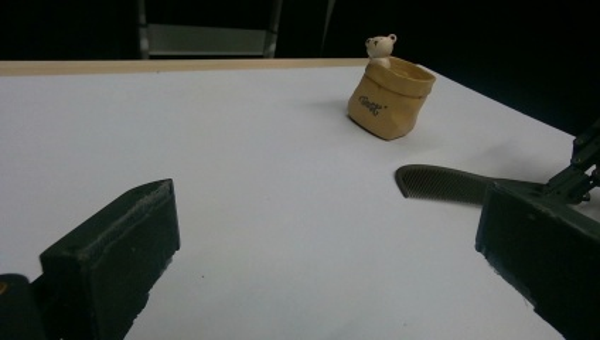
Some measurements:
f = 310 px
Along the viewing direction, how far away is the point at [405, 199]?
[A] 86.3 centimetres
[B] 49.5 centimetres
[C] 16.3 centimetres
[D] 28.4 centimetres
[D] 28.4 centimetres
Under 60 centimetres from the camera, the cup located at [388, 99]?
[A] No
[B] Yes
[B] Yes
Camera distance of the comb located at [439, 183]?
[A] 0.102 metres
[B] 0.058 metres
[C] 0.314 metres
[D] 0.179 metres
[C] 0.314 metres
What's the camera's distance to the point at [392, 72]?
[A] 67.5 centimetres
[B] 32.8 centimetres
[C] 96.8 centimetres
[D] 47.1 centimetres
[B] 32.8 centimetres
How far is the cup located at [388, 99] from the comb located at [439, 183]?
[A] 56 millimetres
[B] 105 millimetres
[B] 105 millimetres
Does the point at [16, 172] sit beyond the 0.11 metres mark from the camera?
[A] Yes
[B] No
[A] Yes
